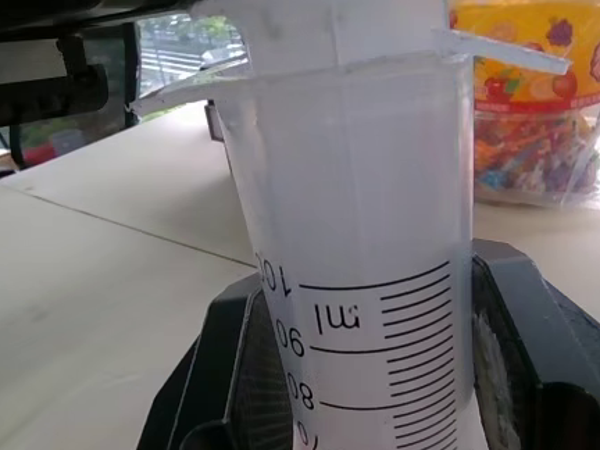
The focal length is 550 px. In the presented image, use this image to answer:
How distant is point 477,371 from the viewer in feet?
0.271

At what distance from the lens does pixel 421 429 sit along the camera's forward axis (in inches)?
3.25

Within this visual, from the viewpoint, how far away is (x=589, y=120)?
385 millimetres

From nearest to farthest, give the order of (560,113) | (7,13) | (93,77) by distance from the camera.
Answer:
(7,13)
(93,77)
(560,113)

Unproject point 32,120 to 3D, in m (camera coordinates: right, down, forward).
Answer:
(-0.058, -0.023, 0.121)

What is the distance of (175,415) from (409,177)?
0.135 feet

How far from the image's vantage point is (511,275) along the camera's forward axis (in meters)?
0.075

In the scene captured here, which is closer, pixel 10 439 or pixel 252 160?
pixel 252 160

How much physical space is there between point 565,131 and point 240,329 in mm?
380

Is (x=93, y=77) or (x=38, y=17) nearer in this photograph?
(x=38, y=17)

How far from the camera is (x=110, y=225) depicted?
1.469 feet

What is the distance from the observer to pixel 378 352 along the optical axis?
3.02 inches

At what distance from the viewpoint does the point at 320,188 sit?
2.79 inches

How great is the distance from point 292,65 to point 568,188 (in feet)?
1.252

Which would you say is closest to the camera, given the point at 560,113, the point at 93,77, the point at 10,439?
the point at 93,77

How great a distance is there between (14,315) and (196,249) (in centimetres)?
12.7

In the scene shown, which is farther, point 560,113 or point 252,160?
point 560,113

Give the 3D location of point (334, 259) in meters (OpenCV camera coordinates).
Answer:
(0.005, 0.005, 0.073)

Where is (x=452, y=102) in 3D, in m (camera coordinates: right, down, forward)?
(0.020, -0.016, 0.072)

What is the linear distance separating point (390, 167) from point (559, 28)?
353 mm

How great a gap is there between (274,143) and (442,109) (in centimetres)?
2.2

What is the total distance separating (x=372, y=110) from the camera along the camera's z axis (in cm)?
6.8

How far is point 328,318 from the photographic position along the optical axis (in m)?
0.076
